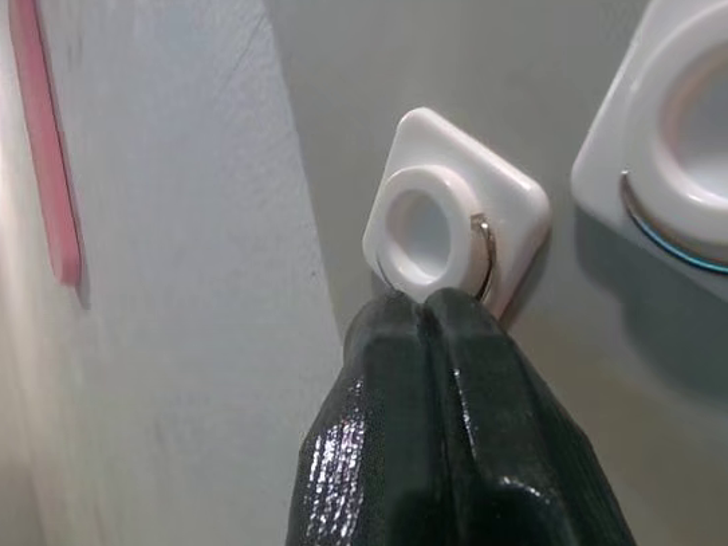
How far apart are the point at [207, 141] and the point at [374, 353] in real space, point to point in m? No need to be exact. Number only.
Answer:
0.17
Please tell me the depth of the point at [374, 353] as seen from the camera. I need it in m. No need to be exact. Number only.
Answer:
0.07
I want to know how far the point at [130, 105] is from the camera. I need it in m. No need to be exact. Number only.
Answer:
0.29
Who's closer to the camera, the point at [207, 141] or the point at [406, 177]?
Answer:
point at [406, 177]
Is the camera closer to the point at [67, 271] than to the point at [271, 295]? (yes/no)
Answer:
No.
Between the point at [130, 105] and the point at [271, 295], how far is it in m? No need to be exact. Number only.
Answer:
0.17
